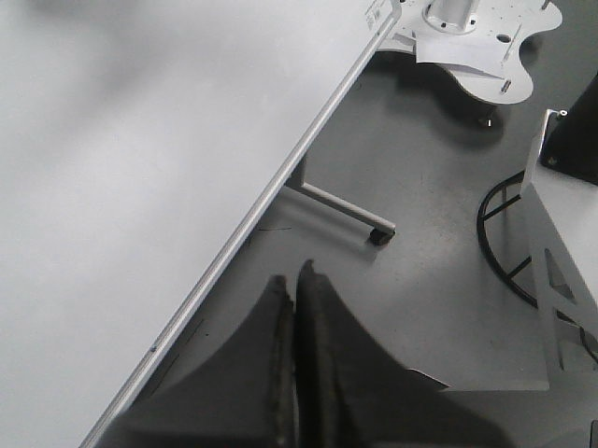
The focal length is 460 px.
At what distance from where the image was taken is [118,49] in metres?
0.338

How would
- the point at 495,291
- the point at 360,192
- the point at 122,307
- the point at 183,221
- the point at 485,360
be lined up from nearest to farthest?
the point at 122,307, the point at 183,221, the point at 485,360, the point at 495,291, the point at 360,192

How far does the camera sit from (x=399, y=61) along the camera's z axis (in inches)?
64.89

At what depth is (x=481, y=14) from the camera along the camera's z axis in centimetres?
173.5

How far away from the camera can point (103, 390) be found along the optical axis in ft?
1.177

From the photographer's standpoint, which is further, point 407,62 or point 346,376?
point 407,62

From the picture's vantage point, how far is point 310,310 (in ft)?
0.323

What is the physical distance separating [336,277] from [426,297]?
0.739ft

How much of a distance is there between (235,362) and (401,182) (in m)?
1.297

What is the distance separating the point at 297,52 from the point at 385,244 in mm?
796

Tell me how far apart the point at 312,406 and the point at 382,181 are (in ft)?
4.174

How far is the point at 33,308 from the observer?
312mm

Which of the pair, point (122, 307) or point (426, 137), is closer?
point (122, 307)

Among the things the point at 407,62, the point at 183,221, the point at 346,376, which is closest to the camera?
the point at 346,376

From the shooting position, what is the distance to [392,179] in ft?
4.386

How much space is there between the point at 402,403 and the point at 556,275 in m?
0.453

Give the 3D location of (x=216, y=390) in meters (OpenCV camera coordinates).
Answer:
(-0.012, 0.027, 0.065)

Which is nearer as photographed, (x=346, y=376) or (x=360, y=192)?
(x=346, y=376)

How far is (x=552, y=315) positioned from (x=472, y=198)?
88.7 cm

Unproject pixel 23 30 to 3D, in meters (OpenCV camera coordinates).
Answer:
(-0.174, -0.109, 0.290)

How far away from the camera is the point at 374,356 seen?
79 mm

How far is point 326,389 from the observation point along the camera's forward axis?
0.073m

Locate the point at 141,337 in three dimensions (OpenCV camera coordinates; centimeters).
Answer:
(-13.0, 11.0, 37.9)
